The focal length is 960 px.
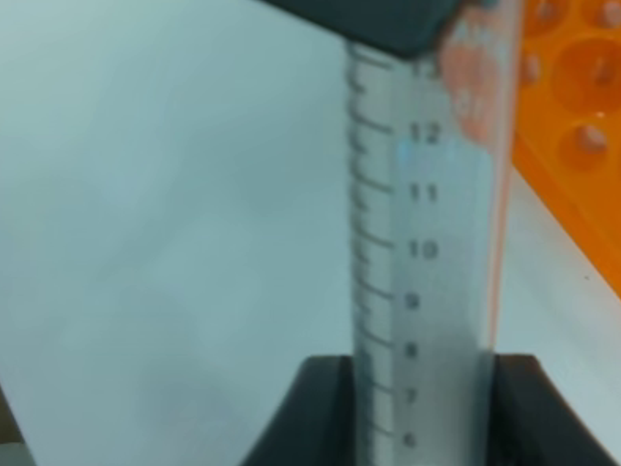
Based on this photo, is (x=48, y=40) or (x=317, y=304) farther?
(x=48, y=40)

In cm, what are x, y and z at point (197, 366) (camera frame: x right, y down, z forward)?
(-4.2, 4.9, 36.6)

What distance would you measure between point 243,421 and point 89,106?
15.0 cm

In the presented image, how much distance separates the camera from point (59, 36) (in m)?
0.424

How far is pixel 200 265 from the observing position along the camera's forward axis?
0.377 metres

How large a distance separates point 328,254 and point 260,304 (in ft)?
0.104

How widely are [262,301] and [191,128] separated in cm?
8.0

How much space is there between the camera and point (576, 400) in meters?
0.327

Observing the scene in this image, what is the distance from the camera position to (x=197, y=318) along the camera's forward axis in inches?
14.62

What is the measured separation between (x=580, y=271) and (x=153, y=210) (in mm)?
168

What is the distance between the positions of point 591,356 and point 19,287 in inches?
8.77

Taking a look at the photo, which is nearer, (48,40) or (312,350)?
(312,350)

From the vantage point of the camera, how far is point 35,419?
0.378 m

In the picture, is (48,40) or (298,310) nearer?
(298,310)

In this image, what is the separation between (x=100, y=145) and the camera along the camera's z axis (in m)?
0.404

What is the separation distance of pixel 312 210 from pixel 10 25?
0.167 m

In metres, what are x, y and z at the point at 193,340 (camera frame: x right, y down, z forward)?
(-0.044, 0.040, 0.370)

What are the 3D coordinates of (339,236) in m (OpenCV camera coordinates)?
(0.011, 0.002, 0.366)

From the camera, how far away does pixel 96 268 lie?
38.9 cm

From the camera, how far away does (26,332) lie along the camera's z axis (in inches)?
15.32

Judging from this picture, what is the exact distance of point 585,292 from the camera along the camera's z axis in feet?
1.107
